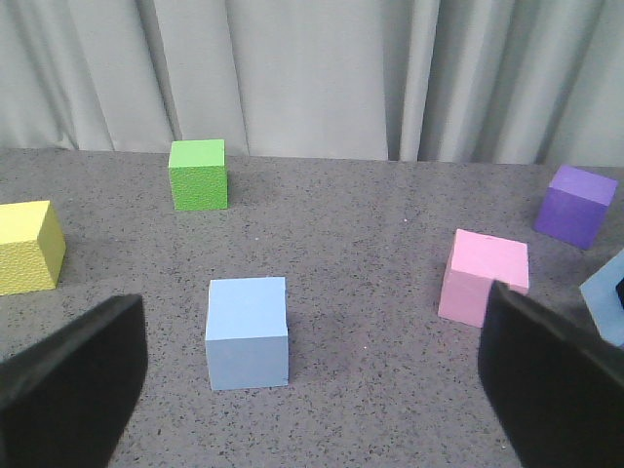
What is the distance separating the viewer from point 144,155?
2.172 ft

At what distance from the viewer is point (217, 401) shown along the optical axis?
367 millimetres

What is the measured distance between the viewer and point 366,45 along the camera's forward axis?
0.582 meters

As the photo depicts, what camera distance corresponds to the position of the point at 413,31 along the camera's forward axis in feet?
1.914

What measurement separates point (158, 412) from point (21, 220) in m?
0.222

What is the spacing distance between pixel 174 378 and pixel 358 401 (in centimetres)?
14.6

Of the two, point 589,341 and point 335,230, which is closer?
point 589,341

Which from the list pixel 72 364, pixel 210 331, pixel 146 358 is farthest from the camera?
pixel 210 331

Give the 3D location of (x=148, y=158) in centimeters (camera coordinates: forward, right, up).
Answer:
(65.5, -22.4, 7.4)

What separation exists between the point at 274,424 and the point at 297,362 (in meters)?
0.056

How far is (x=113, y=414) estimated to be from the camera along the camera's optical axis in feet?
0.273

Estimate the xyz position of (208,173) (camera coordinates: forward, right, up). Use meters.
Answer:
(0.532, -0.116, 0.044)

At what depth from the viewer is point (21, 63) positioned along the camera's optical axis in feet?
1.967

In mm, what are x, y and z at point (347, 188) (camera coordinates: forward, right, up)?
(610, 44, 30)

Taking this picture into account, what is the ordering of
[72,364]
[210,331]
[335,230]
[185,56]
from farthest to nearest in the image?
[185,56] > [335,230] > [210,331] > [72,364]

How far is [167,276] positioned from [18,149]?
0.359 meters

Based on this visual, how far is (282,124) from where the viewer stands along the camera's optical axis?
0.654 metres

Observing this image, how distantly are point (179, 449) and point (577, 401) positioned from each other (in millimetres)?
325

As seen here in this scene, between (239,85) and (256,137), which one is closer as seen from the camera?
(239,85)

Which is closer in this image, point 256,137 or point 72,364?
point 72,364

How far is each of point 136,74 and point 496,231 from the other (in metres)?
0.472

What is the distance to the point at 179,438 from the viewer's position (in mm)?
343

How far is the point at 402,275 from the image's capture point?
0.483 metres
